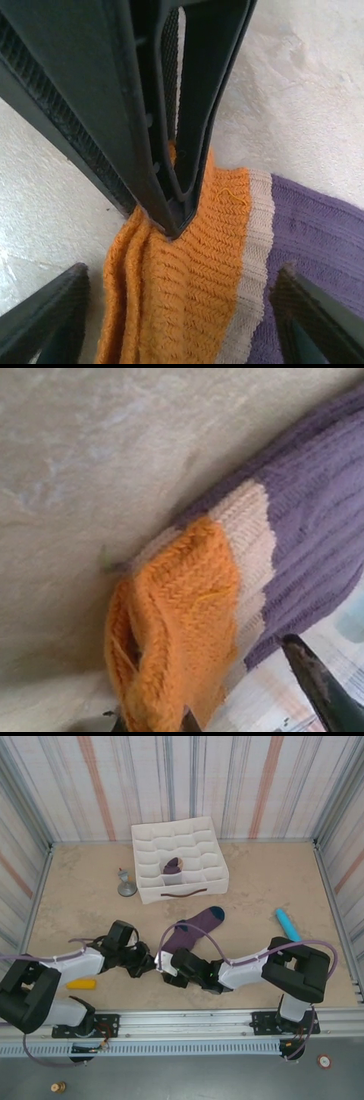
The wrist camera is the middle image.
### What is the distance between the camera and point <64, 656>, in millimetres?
Roughly 89 millimetres.

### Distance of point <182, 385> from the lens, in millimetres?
Roughly 66 millimetres.

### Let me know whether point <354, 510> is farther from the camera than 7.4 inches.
No.

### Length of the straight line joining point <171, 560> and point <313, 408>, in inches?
Roughly 1.7 inches.

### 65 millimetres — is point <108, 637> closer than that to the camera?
No.

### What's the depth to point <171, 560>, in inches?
Roughly 3.2 inches.

